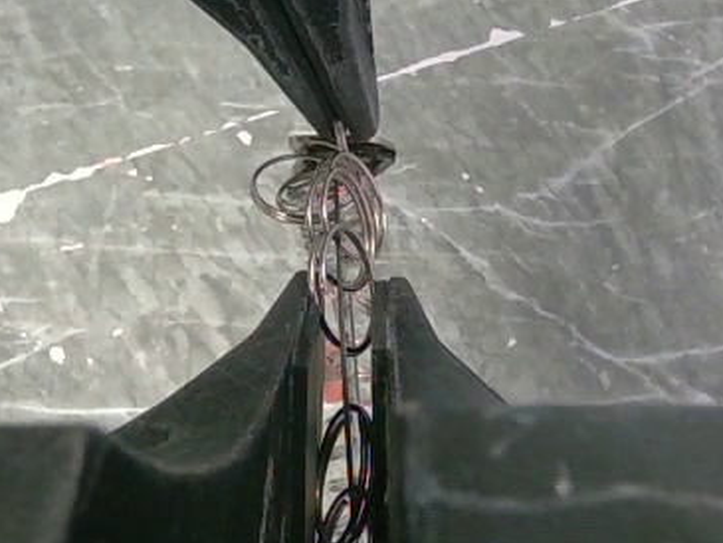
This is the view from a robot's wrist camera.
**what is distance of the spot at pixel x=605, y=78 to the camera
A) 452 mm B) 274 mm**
A

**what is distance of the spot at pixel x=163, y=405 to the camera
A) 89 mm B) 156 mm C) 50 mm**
A

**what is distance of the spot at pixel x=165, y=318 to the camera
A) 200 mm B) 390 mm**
B

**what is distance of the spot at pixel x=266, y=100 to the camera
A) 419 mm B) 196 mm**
A

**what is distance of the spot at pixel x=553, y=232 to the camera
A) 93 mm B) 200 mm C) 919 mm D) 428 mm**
D

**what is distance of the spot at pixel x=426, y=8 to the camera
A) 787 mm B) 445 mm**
B

